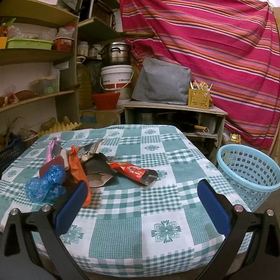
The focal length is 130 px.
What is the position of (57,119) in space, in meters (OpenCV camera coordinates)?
(-0.731, -0.180, 1.007)

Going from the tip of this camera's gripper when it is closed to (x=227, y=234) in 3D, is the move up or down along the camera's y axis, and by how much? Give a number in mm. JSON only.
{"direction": "down", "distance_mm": 18}

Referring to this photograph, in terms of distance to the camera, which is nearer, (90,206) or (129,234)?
(129,234)

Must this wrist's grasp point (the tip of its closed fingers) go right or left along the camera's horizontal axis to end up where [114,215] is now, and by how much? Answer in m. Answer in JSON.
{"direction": "left", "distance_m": 0.049}

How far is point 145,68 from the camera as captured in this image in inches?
37.12

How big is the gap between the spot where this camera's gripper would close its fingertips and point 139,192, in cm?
14.9

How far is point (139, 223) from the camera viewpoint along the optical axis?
0.189 meters

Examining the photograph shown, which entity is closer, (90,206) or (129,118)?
(90,206)

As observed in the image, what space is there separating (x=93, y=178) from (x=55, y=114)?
1008 mm

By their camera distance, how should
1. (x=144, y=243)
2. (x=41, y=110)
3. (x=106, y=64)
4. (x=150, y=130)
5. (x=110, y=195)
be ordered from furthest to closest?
(x=106, y=64) → (x=41, y=110) → (x=150, y=130) → (x=110, y=195) → (x=144, y=243)

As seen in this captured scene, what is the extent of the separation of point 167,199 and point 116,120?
71.9 centimetres

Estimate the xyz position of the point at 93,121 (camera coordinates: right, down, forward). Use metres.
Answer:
(-0.345, -0.139, 0.943)

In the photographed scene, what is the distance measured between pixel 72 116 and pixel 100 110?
0.236 m

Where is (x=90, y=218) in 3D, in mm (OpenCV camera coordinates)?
(-89, 141, 197)

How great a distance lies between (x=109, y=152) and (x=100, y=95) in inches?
26.64

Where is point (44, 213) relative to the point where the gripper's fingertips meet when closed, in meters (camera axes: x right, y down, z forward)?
(-0.062, 0.007, -0.073)

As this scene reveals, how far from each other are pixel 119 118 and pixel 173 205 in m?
0.731

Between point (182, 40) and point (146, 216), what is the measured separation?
1328mm

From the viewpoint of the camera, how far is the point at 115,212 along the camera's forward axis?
8.41 inches

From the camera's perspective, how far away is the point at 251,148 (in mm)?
368

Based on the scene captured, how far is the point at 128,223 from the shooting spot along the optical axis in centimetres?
19.0

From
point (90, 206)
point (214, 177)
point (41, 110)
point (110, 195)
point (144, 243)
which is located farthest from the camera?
point (41, 110)

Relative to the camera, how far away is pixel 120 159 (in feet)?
1.265

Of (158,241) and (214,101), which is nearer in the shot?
(158,241)

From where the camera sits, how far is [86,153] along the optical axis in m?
0.298

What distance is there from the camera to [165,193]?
0.845ft

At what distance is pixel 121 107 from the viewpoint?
3.422 feet
